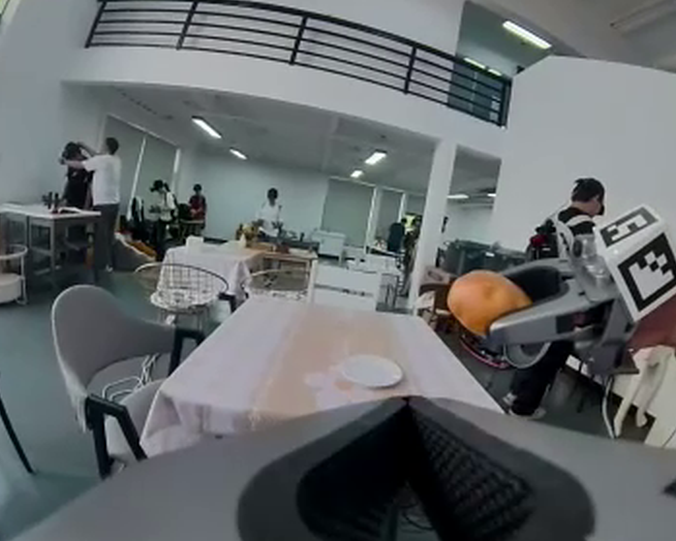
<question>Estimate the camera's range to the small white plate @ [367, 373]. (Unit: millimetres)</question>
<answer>687mm.</answer>
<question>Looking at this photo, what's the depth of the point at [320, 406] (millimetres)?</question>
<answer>552mm.</answer>
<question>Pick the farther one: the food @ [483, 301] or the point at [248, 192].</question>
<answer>The point at [248, 192].</answer>
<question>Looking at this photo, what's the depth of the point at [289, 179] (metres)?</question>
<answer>6.772m.</answer>
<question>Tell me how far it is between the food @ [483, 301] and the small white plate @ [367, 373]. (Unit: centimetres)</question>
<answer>49.5cm.</answer>
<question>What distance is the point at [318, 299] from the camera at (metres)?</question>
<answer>1.541m.</answer>
